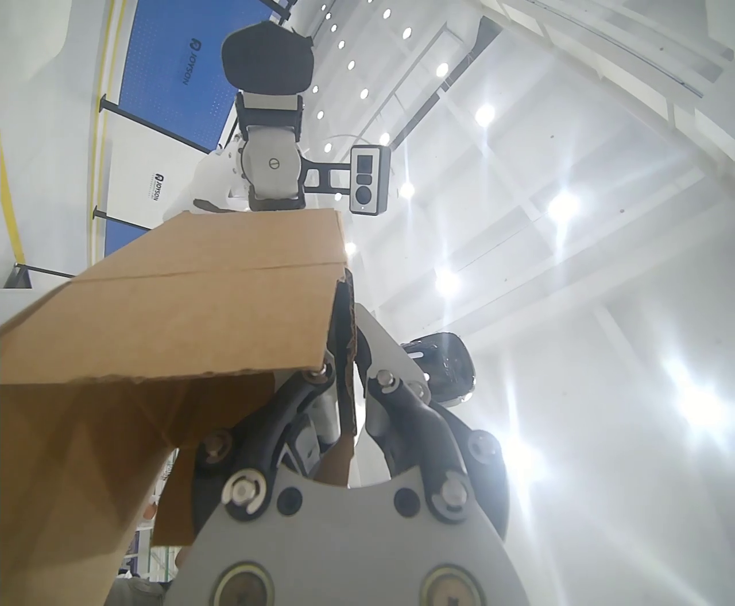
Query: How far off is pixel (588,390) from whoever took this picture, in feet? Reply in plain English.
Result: It's roughly 11.0 ft from the lens.
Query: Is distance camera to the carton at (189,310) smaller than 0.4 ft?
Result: yes
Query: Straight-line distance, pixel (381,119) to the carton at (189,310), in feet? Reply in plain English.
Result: That's roughly 21.0 ft.
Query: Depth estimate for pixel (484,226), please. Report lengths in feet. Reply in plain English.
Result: Somewhere near 14.4 ft.
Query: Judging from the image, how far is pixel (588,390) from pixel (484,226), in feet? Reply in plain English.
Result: Straight line: 8.9 ft.
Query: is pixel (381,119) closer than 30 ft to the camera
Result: yes
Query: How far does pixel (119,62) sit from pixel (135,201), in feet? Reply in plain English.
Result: I'd say 4.9 ft.
